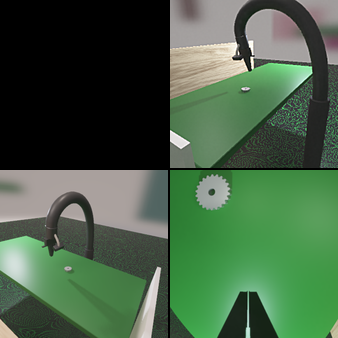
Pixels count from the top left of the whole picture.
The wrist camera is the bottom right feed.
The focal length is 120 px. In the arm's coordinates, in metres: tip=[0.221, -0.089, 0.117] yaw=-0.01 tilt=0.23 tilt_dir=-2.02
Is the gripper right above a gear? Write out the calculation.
Gear: pixel (219, 193)
Going straight down, the gripper lands at: (253, 258)
Offset right in the picture ≈ -0.048 m
Offset up in the picture ≈ 0.103 m
Picture right, in the arm's axes = (cos(yaw), sin(yaw)) = (cos(-0.01), sin(-0.01)) = (1.000, -0.010)
Picture up, in the arm's axes = (-sin(yaw), cos(yaw)) = (0.010, 1.000)
Move = offset right × picture right + offset up × picture up = -0.048 × (1.000, -0.010) + 0.103 × (0.010, 1.000) = (-0.047, 0.103) m
Goal = tip + move = (0.221, -0.089) + (-0.047, 0.103) = (0.174, 0.014) m
Length of the move = √((-0.047)² + 0.103²) = 0.113 m
Lined up (within 0.02 m)? 0.113 ≥ 0.02, so no
